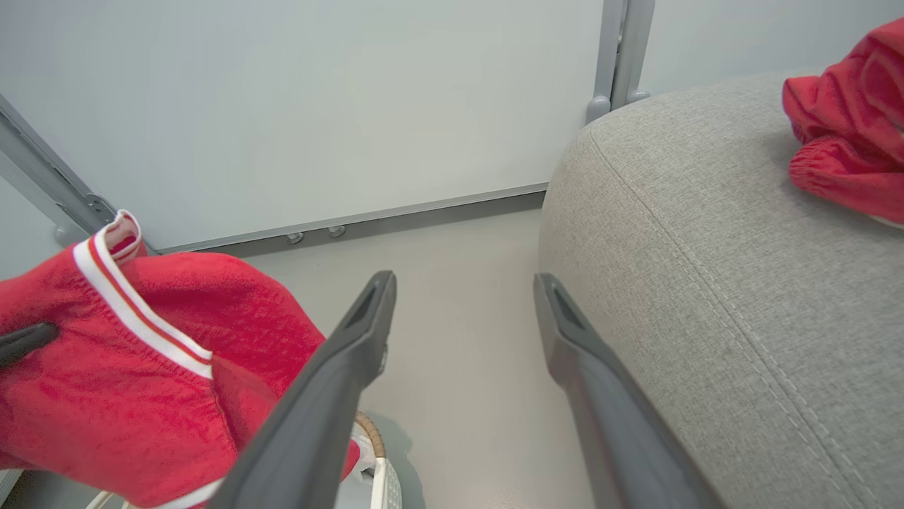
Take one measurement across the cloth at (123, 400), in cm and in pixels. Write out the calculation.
Actual span ≈ 13.5 cm
Edge pixels: (88, 484), (185, 254)
Apparent span = sqrt((185 - 88)^2 + (484 - 254)^2) = 250 px
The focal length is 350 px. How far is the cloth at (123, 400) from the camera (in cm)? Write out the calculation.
Depth = focal length * actual span / apparent span = 350 * 13.5 / 250 = 18.9 cm
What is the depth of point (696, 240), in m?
0.216
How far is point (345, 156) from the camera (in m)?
0.636
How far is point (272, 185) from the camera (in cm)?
66.6
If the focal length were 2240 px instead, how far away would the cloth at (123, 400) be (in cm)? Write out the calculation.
Depth = focal length * actual span / apparent span = 2240 * 13.5 / 250 = 121.0 cm
